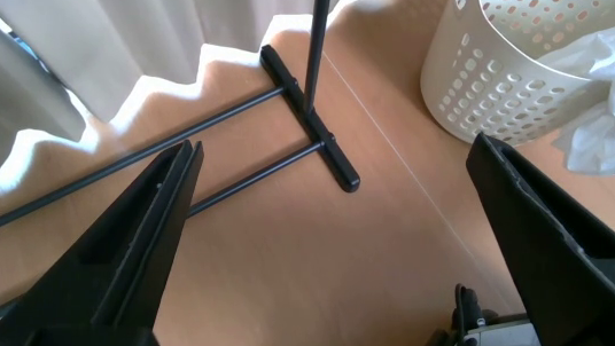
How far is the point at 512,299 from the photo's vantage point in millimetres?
766

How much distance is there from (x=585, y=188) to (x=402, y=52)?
1.787 feet

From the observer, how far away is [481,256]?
2.614ft

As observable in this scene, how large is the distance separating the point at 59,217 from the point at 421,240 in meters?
0.761

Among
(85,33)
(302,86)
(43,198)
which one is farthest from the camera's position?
(302,86)

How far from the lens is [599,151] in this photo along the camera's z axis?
64.0 centimetres

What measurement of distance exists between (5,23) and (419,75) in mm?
837

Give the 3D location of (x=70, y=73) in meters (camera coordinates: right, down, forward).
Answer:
(-0.420, -0.176, 0.657)

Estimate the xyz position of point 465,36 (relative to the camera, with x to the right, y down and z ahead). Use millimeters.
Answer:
(274, -240, 648)

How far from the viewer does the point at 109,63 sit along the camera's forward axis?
2.421 feet

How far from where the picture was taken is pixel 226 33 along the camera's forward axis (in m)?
0.867

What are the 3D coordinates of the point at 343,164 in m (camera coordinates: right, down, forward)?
(0.078, -0.020, 0.821)

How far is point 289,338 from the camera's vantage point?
71.8 centimetres

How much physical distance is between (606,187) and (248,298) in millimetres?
849

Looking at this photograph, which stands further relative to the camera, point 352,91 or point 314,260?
point 352,91

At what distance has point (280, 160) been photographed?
2.745ft

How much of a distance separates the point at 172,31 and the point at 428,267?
0.696m

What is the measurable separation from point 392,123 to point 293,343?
1.751 ft

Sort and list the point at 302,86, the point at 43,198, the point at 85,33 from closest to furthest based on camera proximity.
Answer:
the point at 85,33 < the point at 43,198 < the point at 302,86

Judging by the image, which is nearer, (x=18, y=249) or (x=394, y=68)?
(x=18, y=249)

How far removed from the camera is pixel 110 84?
77.2 cm

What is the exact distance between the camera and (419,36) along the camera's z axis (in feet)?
3.296
